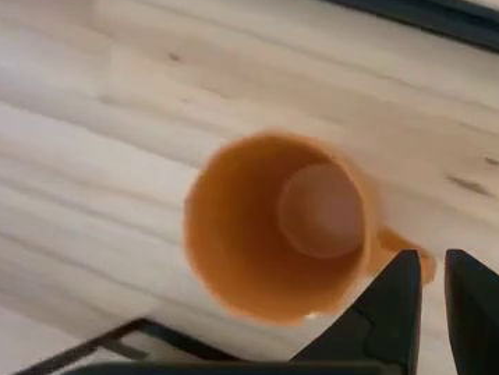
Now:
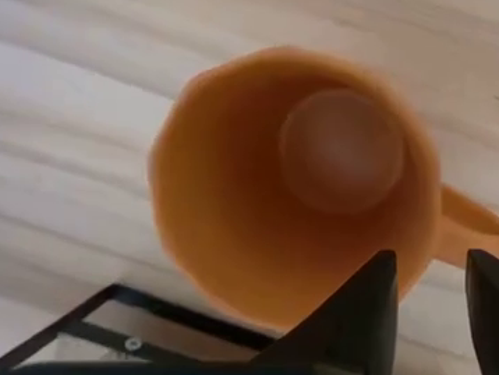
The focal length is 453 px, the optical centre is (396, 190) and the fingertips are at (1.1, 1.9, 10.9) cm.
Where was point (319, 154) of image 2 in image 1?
[309, 213]
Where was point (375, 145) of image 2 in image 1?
[350, 207]
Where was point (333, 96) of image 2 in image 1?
[319, 170]
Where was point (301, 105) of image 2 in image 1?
[294, 175]
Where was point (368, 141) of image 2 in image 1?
[345, 204]
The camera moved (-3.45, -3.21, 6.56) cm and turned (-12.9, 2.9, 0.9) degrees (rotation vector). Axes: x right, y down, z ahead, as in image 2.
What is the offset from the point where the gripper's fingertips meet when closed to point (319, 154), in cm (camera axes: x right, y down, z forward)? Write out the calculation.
In image 1: (309, 213)
Lens distortion: small
Without the rotation = (309, 213) rotated by (12.9, -2.9, -0.9) degrees = (283, 111)
Disparity in y = 111 - 154 = -43 px
Pixels from centre = 111 - 190 = -79 px
Depth = (focal length * move down - pixels from centre * move ahead) / disparity = (453 * (-3.21) - (-79) * 6.56) / (-43) = (-1454.13 - (-518.24)) / (-43) = -935.89 / (-43) = 21.8 cm
Right of the camera = (x - centre x) * depth / focal length = (319 - 396) * 21.8 / 453 = -3.7 cm
Down from the camera = (y - centre y) * depth / focal length = (154 - 190) * 21.8 / 453 = -1.7 cm
From the fingertips = (right, down, depth) - fingertips = (-3.7, -1.7, 21.8) - (1.1, 1.9, 10.9) = (-4.8, -3.6, 10.9) cm
Between the fingers? no
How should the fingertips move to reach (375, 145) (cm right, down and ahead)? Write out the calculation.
In image 1: (350, 207)
Lens distortion: small
Without the rotation = (350, 207) rotated by (12.9, -2.9, -0.9) degrees = (325, 105)
Disparity in x = 325 - 375 = -50 px
Pixels from centre = 325 - 396 = -71 px
Depth = (focal length * move right - pixels from centre * move ahead) / disparity = (453 * (-3.45) - (-71) * 6.56) / (-50) = (-1562.85 - (-465.76)) / (-50) = -1097.09 / (-50) = 21.9 cm
Right of the camera = (x - centre x) * depth / focal length = (375 - 396) * 21.9 / 453 = -1.0 cm
Down from the camera = (y - centre y) * depth / focal length = (145 - 190) * 21.9 / 453 = -2.2 cm
From the fingertips = (right, down, depth) - fingertips = (-1.0, -2.2, 21.9) - (1.1, 1.9, 10.9) = (-2.1, -4.1, 11.0) cm
Between the fingers? no
